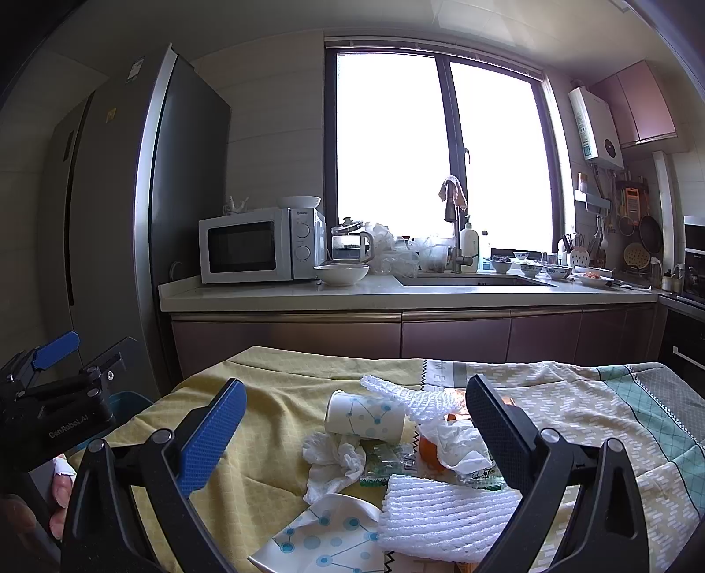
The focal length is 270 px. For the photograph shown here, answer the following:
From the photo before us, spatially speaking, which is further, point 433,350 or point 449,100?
point 449,100

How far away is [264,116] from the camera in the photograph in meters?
1.096

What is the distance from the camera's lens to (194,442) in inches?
2.50

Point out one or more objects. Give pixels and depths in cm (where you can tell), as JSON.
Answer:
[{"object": "flattened paper cup", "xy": [326, 539]}, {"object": "tipped paper cup", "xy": [365, 421], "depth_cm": 25.2}, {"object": "crumpled tissue", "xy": [332, 461], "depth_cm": 22.9}, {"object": "white foam net sleeve", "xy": [445, 515]}, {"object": "counter", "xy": [396, 293], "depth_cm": 70.8}]

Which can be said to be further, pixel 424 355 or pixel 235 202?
pixel 235 202

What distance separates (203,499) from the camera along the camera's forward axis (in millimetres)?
174

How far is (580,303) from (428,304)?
57.8 cm

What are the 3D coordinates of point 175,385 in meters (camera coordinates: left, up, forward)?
(0.635, -0.281, 0.777)

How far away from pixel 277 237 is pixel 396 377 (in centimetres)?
63.7

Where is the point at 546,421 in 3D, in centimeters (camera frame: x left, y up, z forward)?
(-25.1, -15.1, 26.4)

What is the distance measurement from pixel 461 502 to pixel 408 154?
1466mm

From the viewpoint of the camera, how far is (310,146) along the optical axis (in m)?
1.150

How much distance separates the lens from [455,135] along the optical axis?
1202 millimetres

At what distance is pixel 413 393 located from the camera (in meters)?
0.261

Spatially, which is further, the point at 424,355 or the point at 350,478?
the point at 424,355

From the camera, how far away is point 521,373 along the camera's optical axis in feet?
1.263

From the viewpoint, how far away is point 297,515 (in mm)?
178

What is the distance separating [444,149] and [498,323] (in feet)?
3.426
